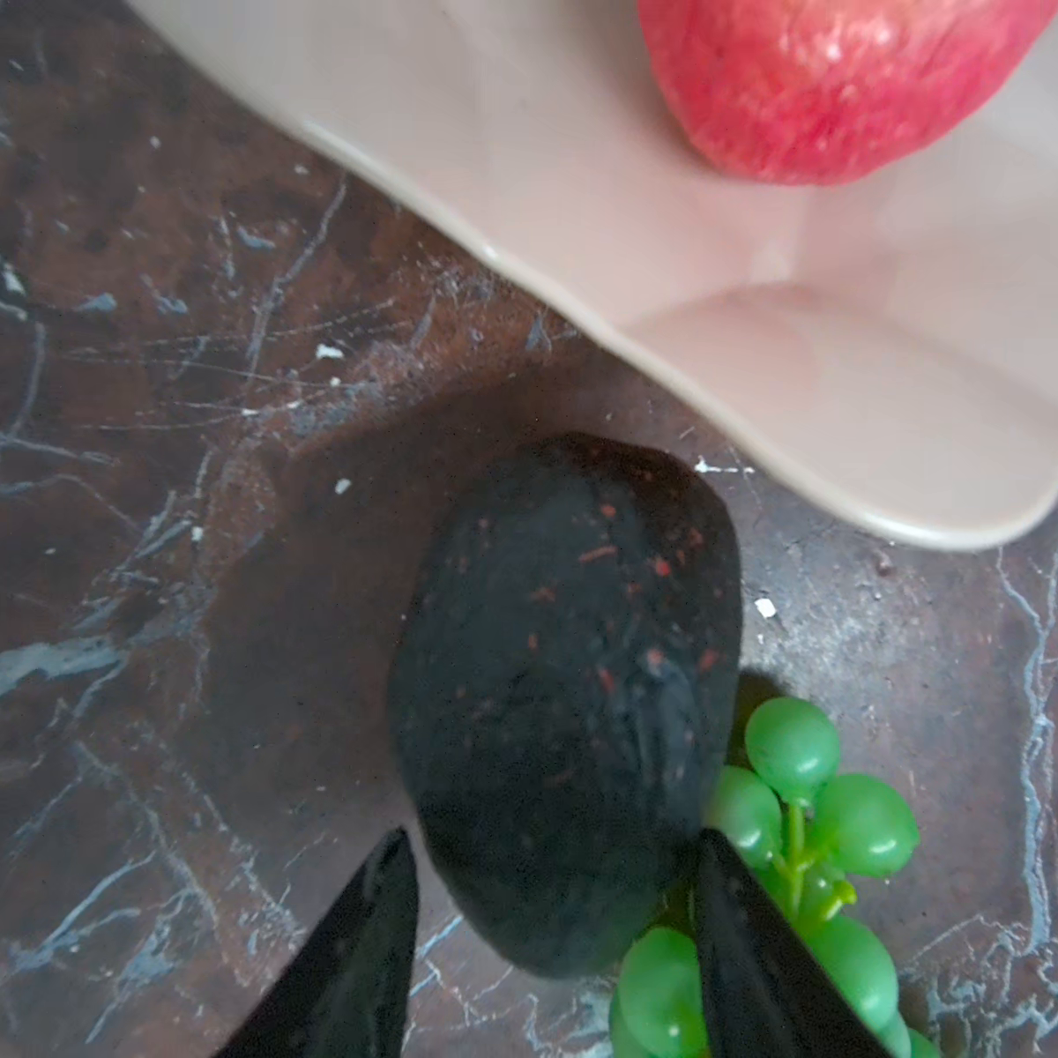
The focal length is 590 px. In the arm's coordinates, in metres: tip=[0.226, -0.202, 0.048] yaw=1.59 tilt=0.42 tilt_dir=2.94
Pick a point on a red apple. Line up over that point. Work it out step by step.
Red apple: pixel (807, 90)
Spot straight below the gripper: (549, 869)
Error right in the image ~ 0.031 m
Error up in the image ~ 0.103 m
Image right, in the arm's axes = (cos(yaw), sin(yaw)) = (cos(1.59), sin(1.59)) = (-0.019, 1.000)
Image up, in the arm's axes = (-sin(yaw), cos(yaw)) = (-1.000, -0.019)
Move = error right * image right + error up * image up = 0.031 * (-0.019, 1.000) + 0.103 * (-1.000, -0.019) = (-0.104, 0.029) m
Target = tip + move = (0.226, -0.202) + (-0.104, 0.029) = (0.122, -0.173) m
Distance to move = sqrt((-0.104)**2 + 0.029**2) = 0.108 m
Lined up to begin with (within 0.02 m)? 0.108 >= 0.02, so no
